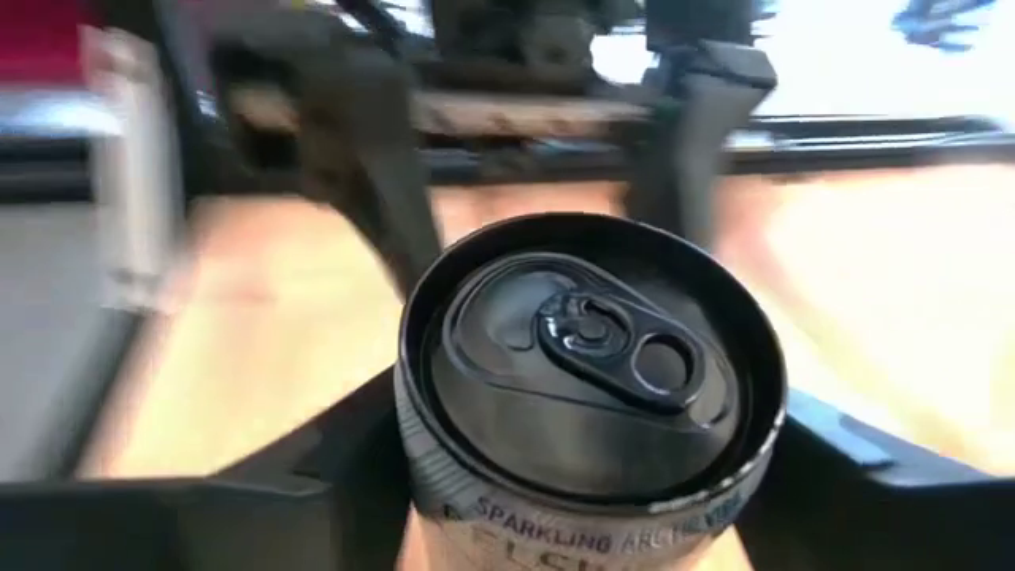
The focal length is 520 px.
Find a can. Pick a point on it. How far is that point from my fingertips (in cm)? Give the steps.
Where the fingertips would meet: pixel (566, 372), depth ≈ 10.9 cm
Can: pixel (590, 371), depth ≈ 7.4 cm
Ahead = object depth - fingertip depth = 7.4 - 10.9 = -3.5 cm
Right of the fingertips ≈ 0.0 cm
Down from the fingertips ≈ -0.6 cm
Total distance = √(ahead² + right² + down²) = √((-3.5)² + 0.0² + (-0.6)²) = 3.6 cm
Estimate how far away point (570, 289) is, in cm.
8.4
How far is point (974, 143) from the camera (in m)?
0.482
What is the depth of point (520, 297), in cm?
8.3
